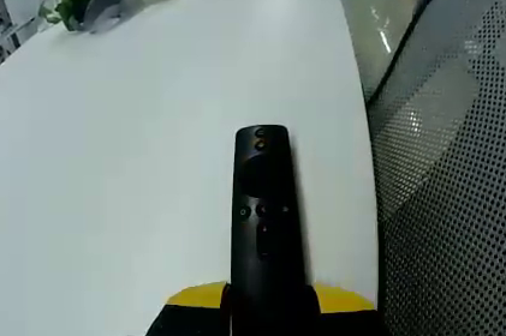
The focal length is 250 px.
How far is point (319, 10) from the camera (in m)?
0.331
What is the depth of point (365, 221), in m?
0.141
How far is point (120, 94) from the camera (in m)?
0.216
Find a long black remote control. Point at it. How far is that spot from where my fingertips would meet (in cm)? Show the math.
Where the fingertips would meet: at (264, 249), depth ≈ 12.4 cm
Long black remote control: at (273, 300), depth ≈ 9.6 cm
Ahead = object depth − fingertip depth = 9.6 − 12.4 = -2.8 cm
Right of the fingertips ≈ 0.4 cm
Down from the fingertips ≈ 1.3 cm
Straight-line distance = √(ahead² + right² + down²) = √((-2.8)² + 0.4² + 1.3²) = 3.1 cm
